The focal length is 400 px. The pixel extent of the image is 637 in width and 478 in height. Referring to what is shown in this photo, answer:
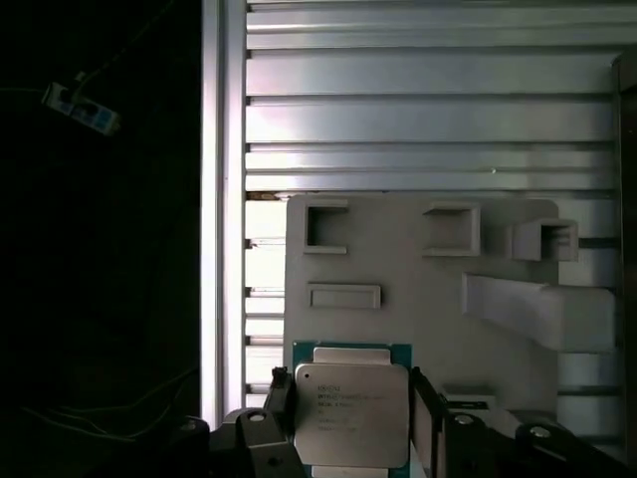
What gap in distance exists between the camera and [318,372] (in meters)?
0.146

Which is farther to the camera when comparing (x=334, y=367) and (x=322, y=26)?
(x=322, y=26)

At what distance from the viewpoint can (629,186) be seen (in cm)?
29.8

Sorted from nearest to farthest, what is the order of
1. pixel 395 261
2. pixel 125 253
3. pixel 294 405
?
pixel 294 405, pixel 395 261, pixel 125 253

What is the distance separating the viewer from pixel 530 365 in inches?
12.23

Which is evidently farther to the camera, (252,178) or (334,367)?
(252,178)

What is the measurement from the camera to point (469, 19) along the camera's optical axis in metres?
0.322

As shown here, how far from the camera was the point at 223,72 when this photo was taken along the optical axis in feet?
1.095

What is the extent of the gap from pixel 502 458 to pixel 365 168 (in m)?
0.256

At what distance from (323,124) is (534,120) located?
0.172 meters

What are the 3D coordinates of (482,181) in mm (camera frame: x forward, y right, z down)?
(320, 135, -53)

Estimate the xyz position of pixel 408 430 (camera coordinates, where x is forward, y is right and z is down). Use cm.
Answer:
(14.4, 3.4, 6.8)

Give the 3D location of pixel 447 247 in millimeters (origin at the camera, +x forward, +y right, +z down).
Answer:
(313, 104, 1)

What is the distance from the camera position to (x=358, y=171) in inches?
12.77

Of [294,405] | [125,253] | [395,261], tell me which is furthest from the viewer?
[125,253]

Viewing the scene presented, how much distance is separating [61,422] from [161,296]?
1.612ft

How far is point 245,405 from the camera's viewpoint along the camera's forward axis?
0.326 meters

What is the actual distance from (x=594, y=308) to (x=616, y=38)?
271 millimetres

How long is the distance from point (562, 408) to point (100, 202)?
1.216 meters

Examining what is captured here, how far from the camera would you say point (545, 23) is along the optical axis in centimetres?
32.0

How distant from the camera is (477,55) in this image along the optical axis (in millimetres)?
322

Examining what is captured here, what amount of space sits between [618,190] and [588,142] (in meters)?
0.046

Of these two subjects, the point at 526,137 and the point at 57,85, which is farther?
the point at 57,85
